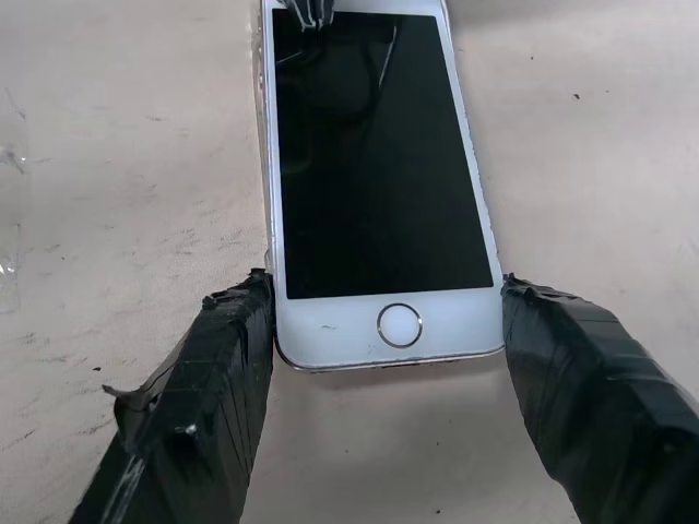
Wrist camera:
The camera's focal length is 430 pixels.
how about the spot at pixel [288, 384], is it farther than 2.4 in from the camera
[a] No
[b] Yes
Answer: b
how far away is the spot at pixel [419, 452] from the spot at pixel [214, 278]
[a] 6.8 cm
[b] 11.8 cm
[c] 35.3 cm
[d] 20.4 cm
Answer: a
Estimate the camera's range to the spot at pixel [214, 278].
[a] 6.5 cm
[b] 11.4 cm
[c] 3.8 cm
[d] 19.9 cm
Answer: b
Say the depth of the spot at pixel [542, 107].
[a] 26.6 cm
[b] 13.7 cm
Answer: b
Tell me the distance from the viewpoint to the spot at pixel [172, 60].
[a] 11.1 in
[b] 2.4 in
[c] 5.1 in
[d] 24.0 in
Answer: c
